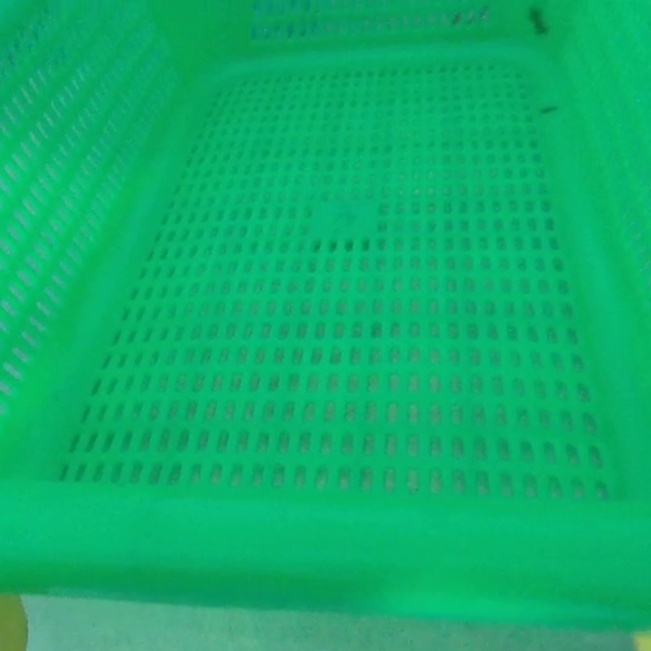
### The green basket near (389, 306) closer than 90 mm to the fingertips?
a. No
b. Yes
a

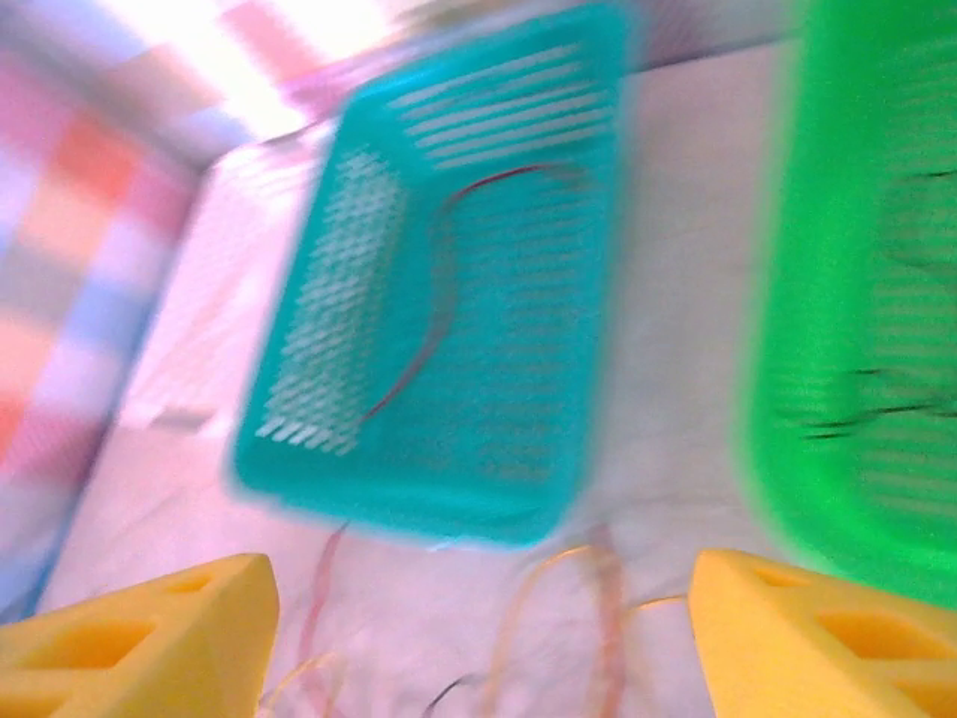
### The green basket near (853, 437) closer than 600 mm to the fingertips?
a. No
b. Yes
b

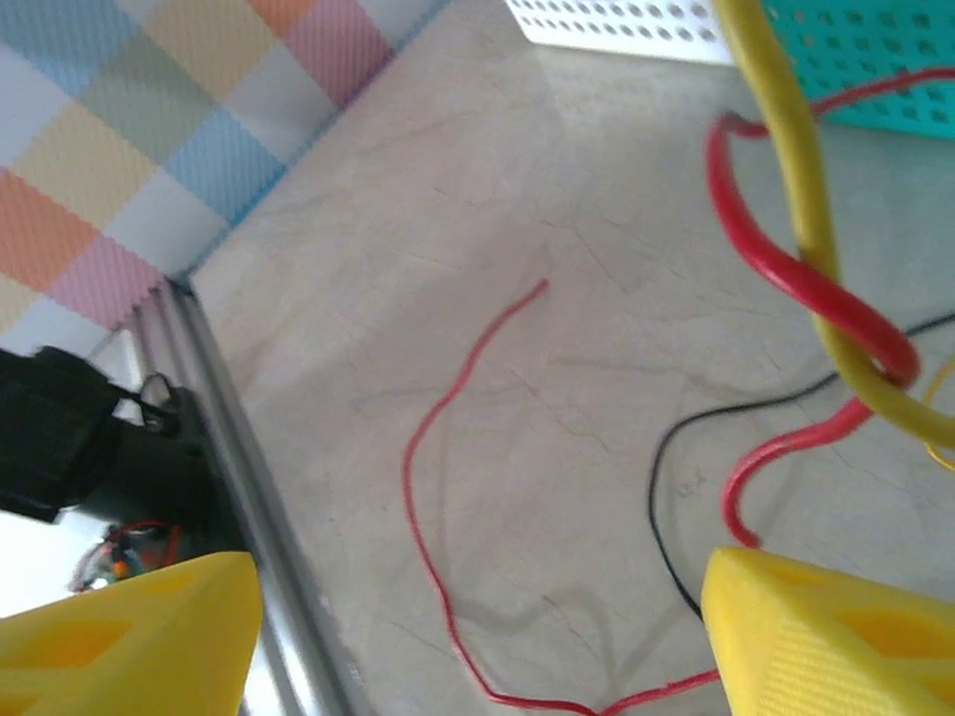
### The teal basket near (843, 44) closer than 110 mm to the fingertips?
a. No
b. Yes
a

